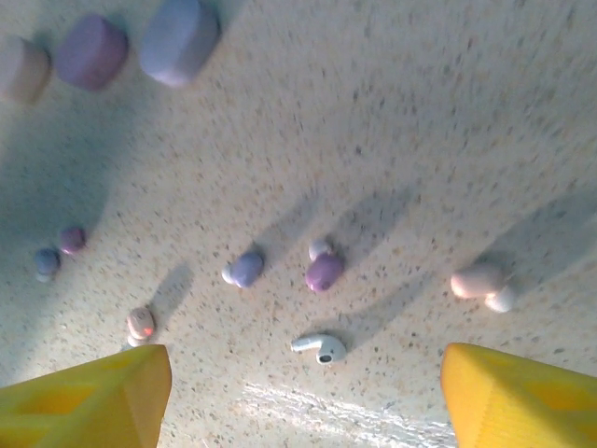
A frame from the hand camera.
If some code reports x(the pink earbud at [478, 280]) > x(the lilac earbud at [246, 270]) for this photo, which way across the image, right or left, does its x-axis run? right
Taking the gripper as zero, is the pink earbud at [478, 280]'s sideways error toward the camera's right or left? right
